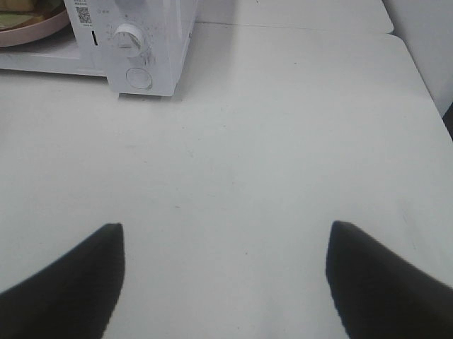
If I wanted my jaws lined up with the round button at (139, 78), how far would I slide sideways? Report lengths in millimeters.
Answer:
For the round button at (139, 78): 114mm left.
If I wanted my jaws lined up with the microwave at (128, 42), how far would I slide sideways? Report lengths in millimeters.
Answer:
For the microwave at (128, 42): 113mm left.
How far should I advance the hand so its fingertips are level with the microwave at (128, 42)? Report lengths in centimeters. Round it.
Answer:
About 36cm, forward only.
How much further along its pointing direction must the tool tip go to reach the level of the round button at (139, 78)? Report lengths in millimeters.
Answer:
Around 404mm to go.
